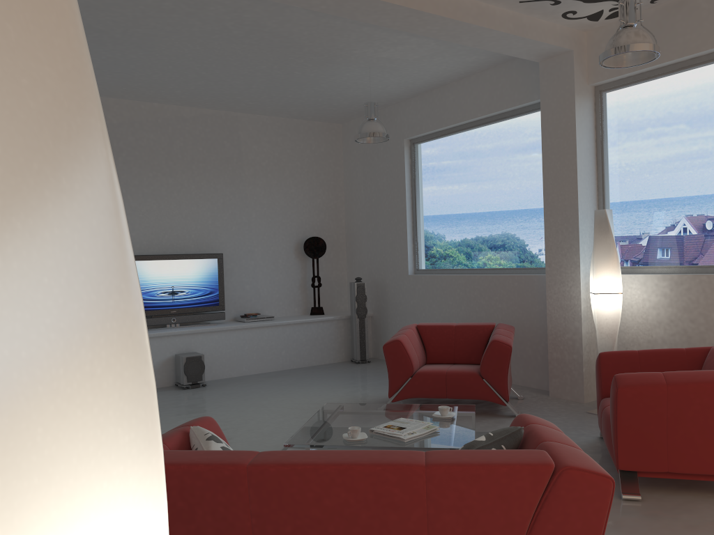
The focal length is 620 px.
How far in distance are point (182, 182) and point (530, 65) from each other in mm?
4491

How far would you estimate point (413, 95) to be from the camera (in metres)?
7.92

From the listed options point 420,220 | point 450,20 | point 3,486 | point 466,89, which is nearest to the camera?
point 3,486

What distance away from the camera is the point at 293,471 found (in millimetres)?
2046

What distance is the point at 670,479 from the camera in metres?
3.79

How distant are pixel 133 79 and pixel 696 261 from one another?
19.4 feet

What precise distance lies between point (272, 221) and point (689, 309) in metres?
5.45

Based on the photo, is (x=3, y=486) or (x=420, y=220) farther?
(x=420, y=220)

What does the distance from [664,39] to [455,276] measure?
3328 millimetres

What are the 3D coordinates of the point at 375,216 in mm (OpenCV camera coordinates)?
(263, -728, 8786)

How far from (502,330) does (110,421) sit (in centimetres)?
558

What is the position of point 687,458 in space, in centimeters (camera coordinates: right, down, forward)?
(187, 108, 350)

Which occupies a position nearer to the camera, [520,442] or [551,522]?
[551,522]

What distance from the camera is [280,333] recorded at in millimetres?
8142

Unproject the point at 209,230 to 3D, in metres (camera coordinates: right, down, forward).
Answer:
(-1.96, -0.49, 8.23)

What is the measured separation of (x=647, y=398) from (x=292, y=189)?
6300mm

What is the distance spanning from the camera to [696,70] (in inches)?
203

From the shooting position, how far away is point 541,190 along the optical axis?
6.52 m

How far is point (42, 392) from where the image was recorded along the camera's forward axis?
1.42ft

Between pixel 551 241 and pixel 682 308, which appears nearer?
pixel 682 308

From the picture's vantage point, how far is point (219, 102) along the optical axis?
7.91 metres

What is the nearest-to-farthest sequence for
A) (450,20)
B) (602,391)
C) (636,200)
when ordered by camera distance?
(602,391), (450,20), (636,200)

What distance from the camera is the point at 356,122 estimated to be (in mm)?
9096
